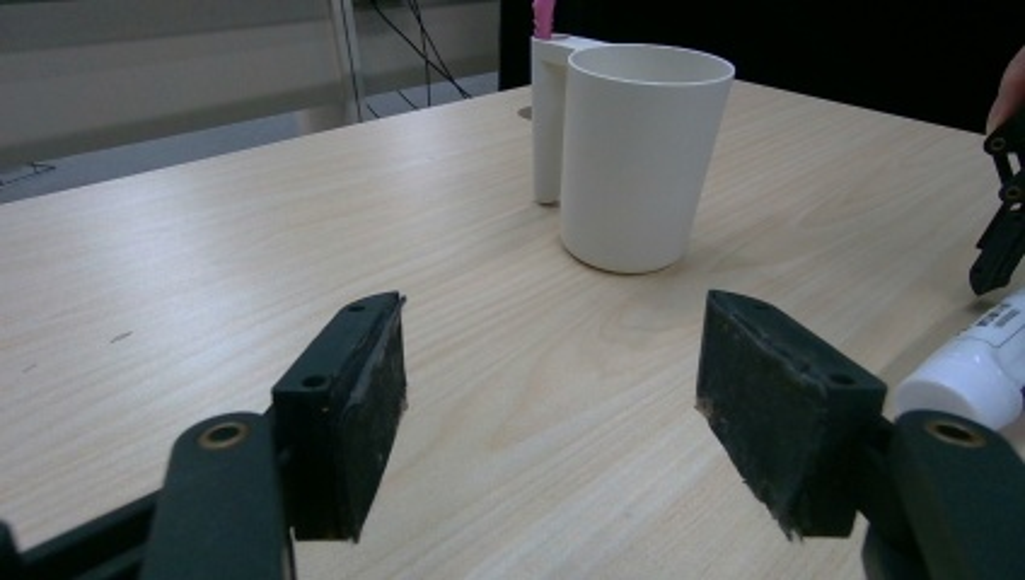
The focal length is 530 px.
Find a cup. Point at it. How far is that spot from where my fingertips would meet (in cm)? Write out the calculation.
Where the fingertips would meet: pixel (556, 325), depth ≈ 11.4 cm
Cup: pixel (646, 90), depth ≈ 21.4 cm
Ahead = object depth - fingertip depth = 21.4 - 11.4 = 10.0 cm
Right of the fingertips ≈ 4.5 cm
Down from the fingertips ≈ -8.9 cm
Distance = √(ahead² + right² + down²) = √(10.0² + 4.5² + (-8.9)²) = 14.1 cm
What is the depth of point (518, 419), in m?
0.20
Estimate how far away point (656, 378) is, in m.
0.21
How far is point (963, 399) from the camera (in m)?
0.18
